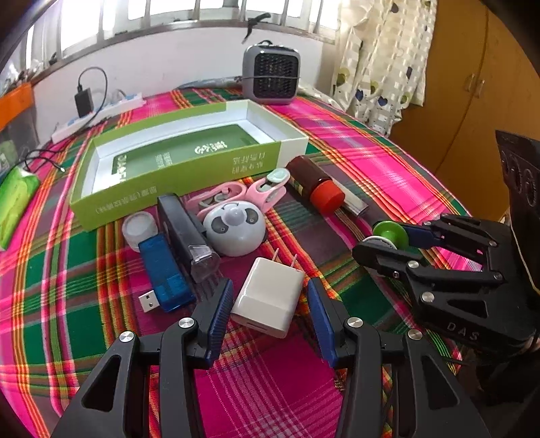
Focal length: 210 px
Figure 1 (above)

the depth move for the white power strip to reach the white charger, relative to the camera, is closer
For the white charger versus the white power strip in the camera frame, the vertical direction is down.
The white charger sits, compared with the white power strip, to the right in the photo.
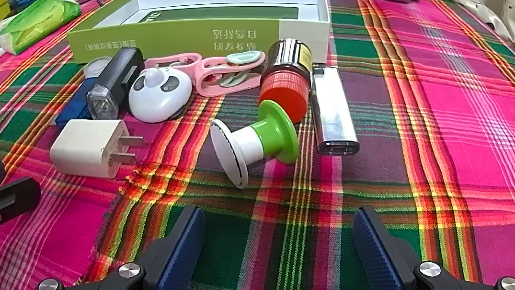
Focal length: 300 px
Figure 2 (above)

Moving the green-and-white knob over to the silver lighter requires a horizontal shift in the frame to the right.
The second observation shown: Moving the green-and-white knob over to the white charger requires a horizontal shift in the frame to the left.
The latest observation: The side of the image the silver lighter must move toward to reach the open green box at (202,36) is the left.
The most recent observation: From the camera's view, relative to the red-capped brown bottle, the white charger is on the left.
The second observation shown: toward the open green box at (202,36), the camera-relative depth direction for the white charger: farther
